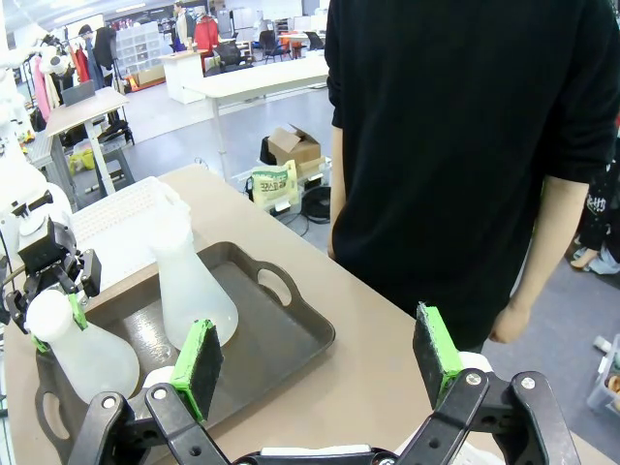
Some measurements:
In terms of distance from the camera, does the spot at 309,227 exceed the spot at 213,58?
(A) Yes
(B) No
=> (B) No
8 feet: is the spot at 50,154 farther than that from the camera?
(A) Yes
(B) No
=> (B) No
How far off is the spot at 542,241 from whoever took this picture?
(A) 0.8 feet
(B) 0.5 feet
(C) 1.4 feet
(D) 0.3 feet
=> (C) 1.4 feet
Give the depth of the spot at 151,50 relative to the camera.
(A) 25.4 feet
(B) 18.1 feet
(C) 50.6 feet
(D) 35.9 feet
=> (B) 18.1 feet
